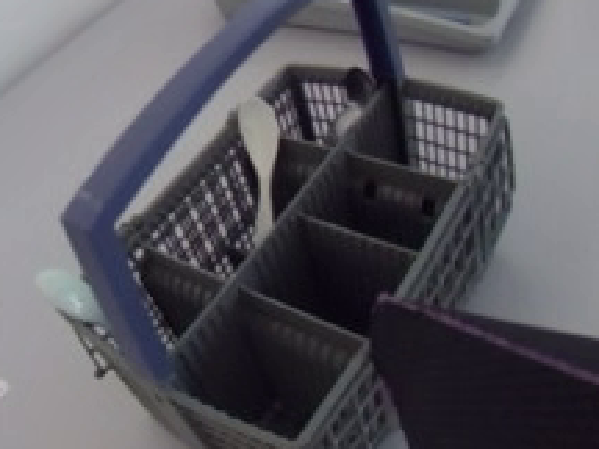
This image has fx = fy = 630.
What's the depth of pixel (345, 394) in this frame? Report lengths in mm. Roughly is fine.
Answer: Approx. 245 millimeters.
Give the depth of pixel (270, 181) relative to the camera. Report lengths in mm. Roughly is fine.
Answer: Approx. 362 millimeters.
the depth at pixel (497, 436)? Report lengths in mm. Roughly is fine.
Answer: Approx. 77 millimeters.
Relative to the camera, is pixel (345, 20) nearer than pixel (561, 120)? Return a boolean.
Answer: False
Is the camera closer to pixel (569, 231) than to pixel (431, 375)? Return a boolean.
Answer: False
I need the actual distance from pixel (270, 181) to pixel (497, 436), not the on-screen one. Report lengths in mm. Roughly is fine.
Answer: Approx. 293 millimeters.
